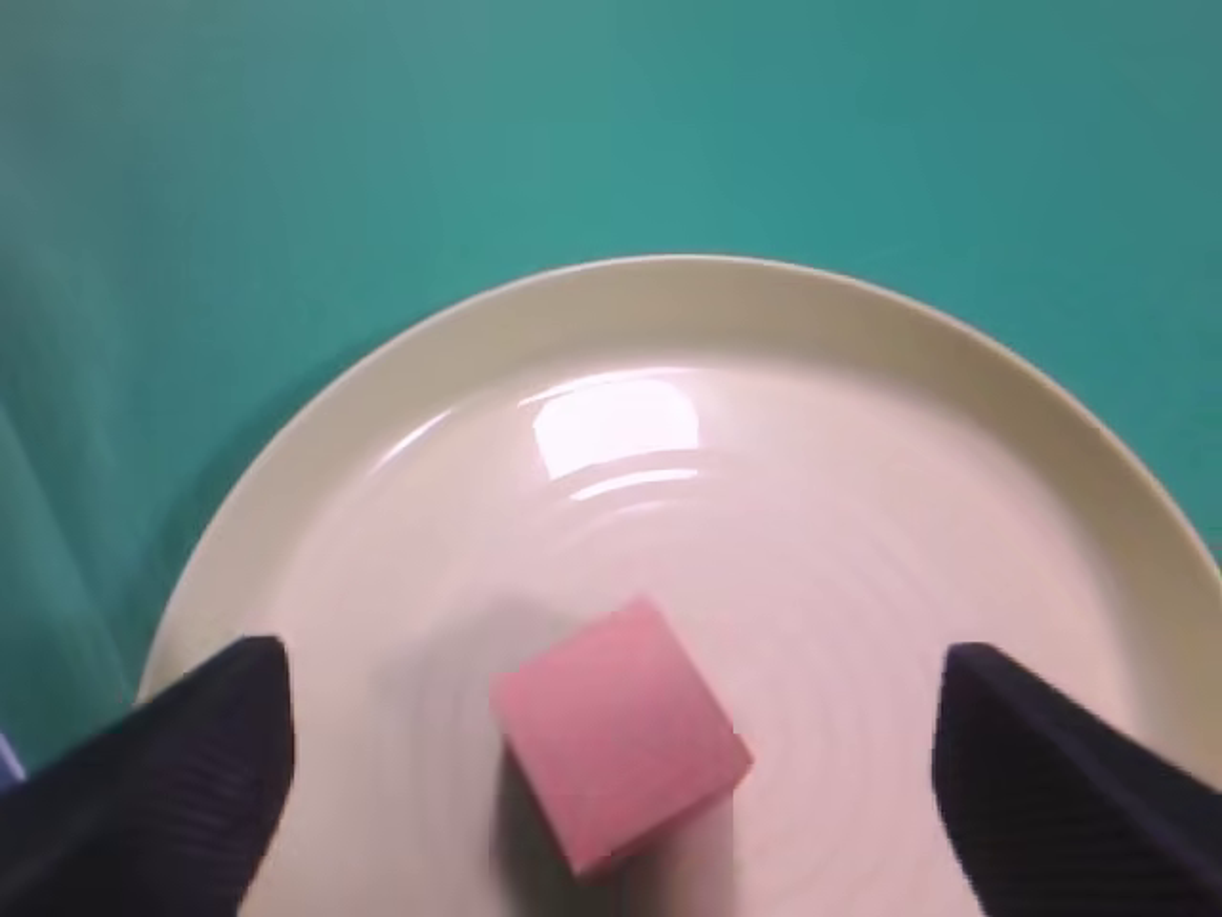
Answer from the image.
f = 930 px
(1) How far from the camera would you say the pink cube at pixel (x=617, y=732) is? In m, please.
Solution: 0.139 m from the camera.
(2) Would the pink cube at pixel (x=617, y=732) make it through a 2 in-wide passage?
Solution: Yes
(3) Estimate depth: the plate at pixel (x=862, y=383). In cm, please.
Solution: 20.5 cm.
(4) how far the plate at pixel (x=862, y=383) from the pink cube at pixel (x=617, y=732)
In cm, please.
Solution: Estimated: 10.1 cm.
